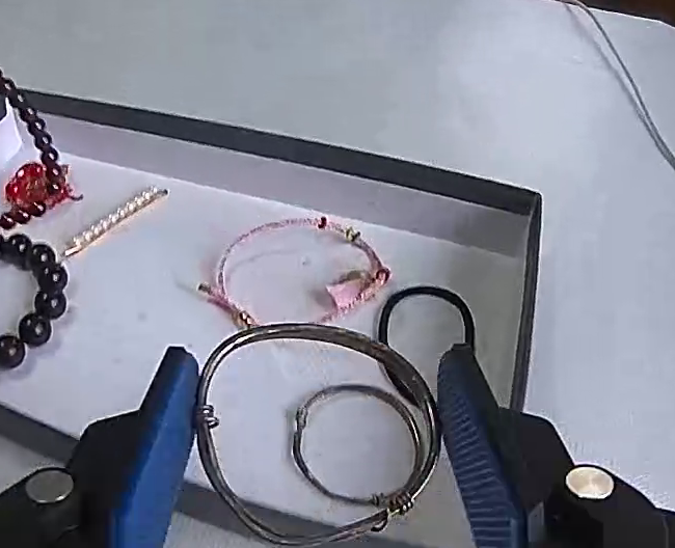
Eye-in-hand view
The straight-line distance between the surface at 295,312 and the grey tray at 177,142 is 11.0 cm.
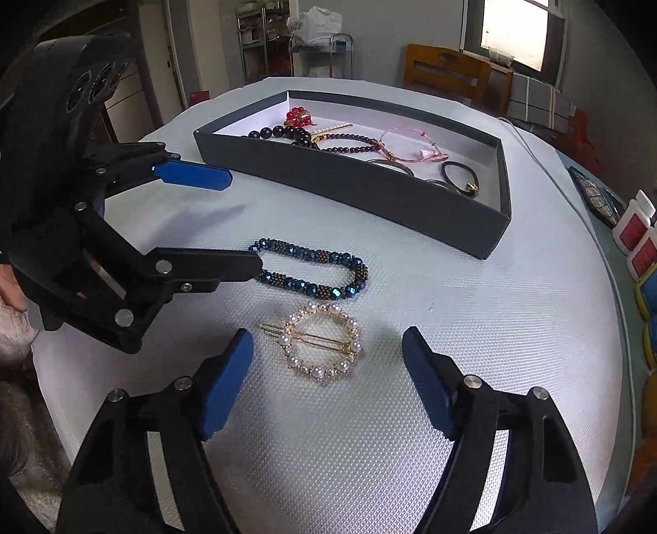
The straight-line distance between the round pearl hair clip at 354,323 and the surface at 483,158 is 25.3 cm.
